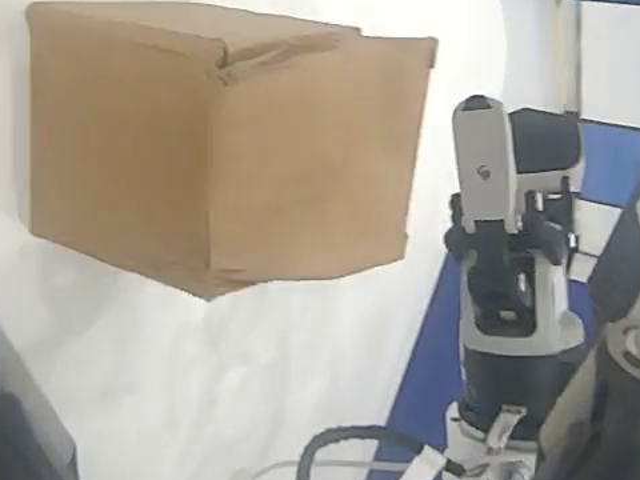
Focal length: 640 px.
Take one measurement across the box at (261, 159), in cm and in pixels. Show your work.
Actual size ≈ 13.0 cm
Endpoints: (30, 124), (411, 182)
Size in the image = sqrt((411 - 30)^2 + (182 - 124)^2) = 385 px
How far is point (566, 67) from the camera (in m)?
4.623
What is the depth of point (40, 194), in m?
0.213
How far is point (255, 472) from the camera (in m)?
0.413
